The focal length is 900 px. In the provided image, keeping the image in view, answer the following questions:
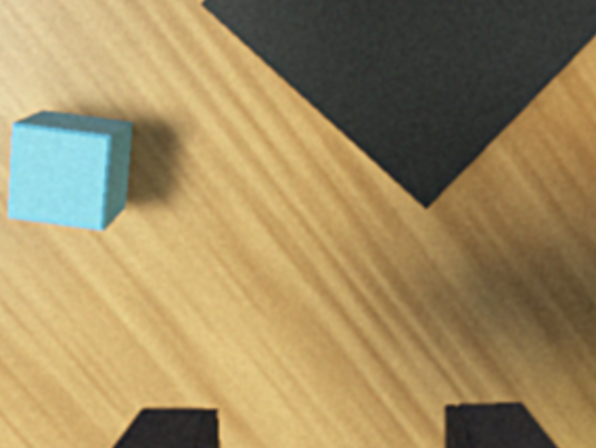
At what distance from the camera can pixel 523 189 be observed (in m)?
0.183

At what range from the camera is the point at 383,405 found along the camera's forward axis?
0.648 feet

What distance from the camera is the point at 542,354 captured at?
193 millimetres

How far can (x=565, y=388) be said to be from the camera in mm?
194

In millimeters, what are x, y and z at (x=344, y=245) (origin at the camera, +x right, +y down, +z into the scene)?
(10, 5, 188)

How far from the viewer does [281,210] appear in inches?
7.36

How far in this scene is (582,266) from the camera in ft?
0.614

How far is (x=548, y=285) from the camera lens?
0.618 ft

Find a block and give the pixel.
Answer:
(70, 170)

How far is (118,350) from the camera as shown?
7.76 inches

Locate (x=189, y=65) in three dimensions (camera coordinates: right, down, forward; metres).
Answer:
(-0.022, -0.032, 0.180)
